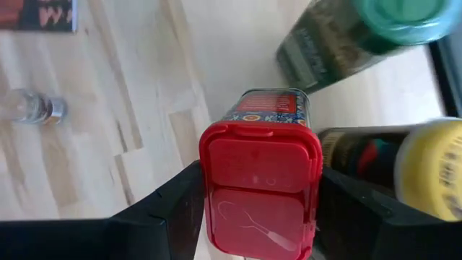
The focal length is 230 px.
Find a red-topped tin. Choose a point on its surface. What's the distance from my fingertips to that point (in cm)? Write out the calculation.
Where the fingertips would meet: at (258, 171), depth ~ 10.9 cm
Red-topped tin: at (261, 183), depth ~ 8.6 cm
Ahead = object depth - fingertip depth = 8.6 - 10.9 = -2.3 cm
Right of the fingertips ~ -0.1 cm
Down from the fingertips ~ 0.1 cm
Straight-line distance = sqrt(ahead**2 + right**2 + down**2) = sqrt((-2.3)**2 + (-0.1)**2 + 0.1**2) = 2.3 cm
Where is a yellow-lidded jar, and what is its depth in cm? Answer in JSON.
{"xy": [404, 173], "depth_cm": 9.1}
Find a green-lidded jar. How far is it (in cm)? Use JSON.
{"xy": [354, 36], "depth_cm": 9.4}
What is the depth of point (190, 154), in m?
0.33
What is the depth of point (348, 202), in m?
0.07
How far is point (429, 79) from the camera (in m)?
0.20
